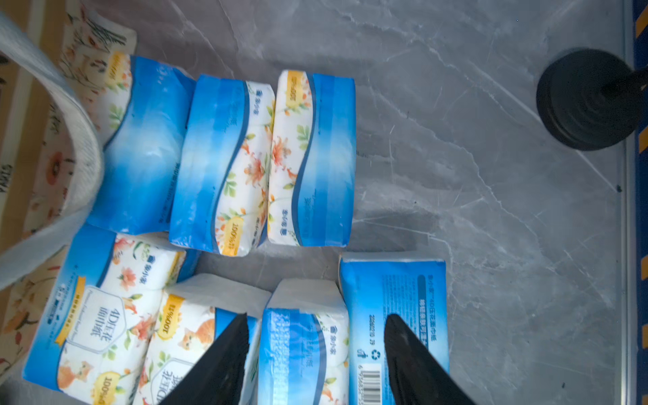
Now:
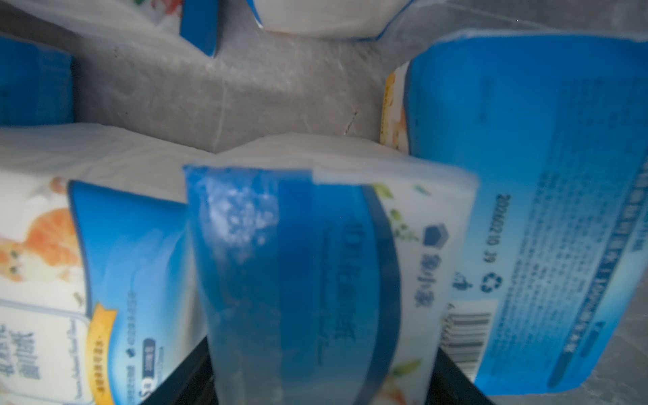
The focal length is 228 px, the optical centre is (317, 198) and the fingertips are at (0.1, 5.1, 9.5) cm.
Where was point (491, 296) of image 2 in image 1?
[377, 362]
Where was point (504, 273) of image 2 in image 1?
[380, 350]
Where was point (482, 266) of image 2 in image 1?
[370, 346]
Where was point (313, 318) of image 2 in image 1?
[299, 358]
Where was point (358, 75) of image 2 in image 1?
[327, 250]
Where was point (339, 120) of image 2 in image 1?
[319, 270]
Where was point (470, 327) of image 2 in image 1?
[371, 378]
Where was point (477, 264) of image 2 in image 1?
[367, 345]
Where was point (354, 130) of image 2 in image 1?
[326, 275]
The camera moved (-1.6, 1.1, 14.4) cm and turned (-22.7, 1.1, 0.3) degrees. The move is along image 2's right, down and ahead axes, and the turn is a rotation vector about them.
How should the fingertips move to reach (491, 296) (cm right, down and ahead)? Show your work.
Same point in image 1: (377, 362)
Lens distortion: small
Without the rotation = (377, 362) rotated by (22.7, -1.1, -0.3) degrees = (363, 250)
Shift in x = 363 − 491 = -128 px
Pixels from centre = 363 − 317 = 46 px
Depth = (focal length × move right − pixels from centre × move ahead) / shift = (228 × (-1.6) − 46 × 14.4) / (-128) = (-364.8 − 662.4) / (-128) = -1027.2 / (-128) = 8.0 cm
Right of the camera ≈ 6.2 cm
Down from the camera ≈ 3.2 cm
Offset = (right, down, depth) − fingertips = (6.2, 3.2, 8.0) − (0.1, 5.1, 9.5) = (6.1, -1.9, -1.5) cm
Between the fingers? no
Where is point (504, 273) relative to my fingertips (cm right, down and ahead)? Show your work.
Same point in image 1: (380, 350)
Lens distortion: small
Without the rotation = (380, 350) rotated by (22.7, -1.1, -0.3) degrees = (367, 242)
Shift in x = 367 − 504 = -137 px
Pixels from centre = 367 − 317 = 50 px
Depth = (focal length × move right − pixels from centre × move ahead) / shift = (228 × (-1.6) − 50 × 14.4) / (-137) = (-364.8 − 720) / (-137) = -1084.8 / (-137) = 7.9 cm
Right of the camera ≈ 6.5 cm
Down from the camera ≈ 2.4 cm
Offset = (right, down, depth) − fingertips = (6.5, 2.4, 7.9) − (0.1, 5.1, 9.5) = (6.4, -2.7, -1.6) cm
Between the fingers? no
